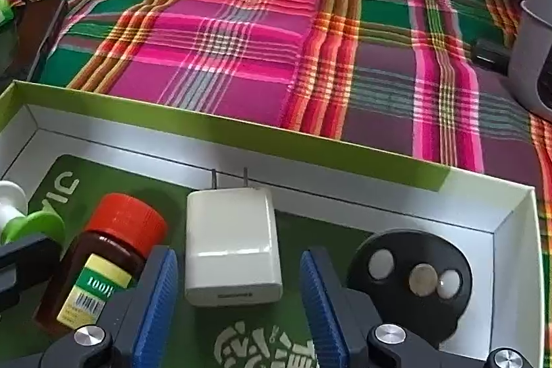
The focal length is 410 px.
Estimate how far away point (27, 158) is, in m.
0.193
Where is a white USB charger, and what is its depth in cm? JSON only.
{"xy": [232, 248], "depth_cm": 13.5}
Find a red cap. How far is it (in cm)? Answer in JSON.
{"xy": [126, 220], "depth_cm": 13.9}
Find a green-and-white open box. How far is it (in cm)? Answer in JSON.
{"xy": [238, 129], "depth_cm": 15.5}
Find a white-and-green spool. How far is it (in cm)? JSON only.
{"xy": [8, 221], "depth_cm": 13.5}
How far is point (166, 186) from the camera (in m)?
0.177
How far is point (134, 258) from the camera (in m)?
0.134
